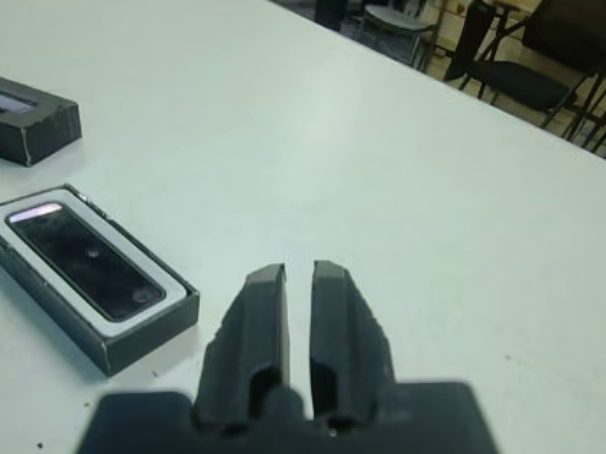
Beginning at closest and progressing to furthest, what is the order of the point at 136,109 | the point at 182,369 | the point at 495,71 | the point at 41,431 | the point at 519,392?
1. the point at 41,431
2. the point at 182,369
3. the point at 519,392
4. the point at 136,109
5. the point at 495,71

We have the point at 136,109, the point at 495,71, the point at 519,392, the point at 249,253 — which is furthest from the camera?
the point at 495,71

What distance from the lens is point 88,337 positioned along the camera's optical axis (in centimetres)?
16.7

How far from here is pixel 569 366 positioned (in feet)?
0.769

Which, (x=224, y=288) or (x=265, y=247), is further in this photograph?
(x=265, y=247)

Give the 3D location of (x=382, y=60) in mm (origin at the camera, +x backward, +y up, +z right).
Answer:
(-662, 237, 114)

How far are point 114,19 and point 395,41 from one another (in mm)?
2485

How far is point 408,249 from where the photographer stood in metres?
0.293

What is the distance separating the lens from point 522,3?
2.481m

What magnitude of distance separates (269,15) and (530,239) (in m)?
0.551

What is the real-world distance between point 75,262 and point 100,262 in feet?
0.033

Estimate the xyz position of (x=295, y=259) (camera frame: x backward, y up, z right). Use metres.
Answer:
(-0.258, -0.020, -0.004)

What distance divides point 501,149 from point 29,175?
1.436 ft

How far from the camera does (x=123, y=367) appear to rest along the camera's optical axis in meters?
0.174

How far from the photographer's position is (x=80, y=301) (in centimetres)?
17.2

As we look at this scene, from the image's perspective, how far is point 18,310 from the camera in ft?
0.611

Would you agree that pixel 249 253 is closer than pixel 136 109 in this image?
Yes

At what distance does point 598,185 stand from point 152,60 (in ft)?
1.563

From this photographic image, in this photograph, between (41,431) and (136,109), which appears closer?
(41,431)

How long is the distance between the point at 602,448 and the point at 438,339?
90 mm

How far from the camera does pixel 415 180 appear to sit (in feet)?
1.239

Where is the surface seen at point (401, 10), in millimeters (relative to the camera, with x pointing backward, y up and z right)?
(-2917, 1336, 614)

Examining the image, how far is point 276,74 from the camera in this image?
0.506m
